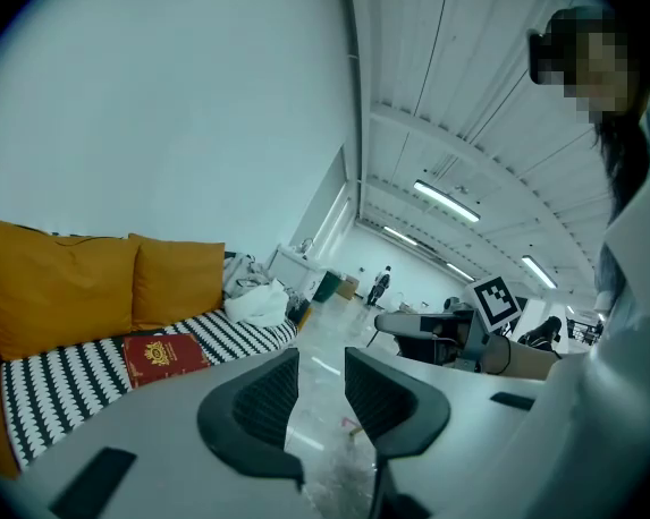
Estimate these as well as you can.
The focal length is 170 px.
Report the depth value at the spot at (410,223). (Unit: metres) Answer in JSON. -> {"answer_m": 4.779}
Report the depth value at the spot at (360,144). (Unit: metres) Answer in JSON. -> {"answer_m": 2.697}
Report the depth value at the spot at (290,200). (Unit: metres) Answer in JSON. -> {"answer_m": 1.612}
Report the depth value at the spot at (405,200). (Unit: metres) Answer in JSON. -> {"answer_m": 3.424}
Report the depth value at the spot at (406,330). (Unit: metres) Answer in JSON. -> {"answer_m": 0.195}
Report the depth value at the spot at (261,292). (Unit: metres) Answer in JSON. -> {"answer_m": 0.989}
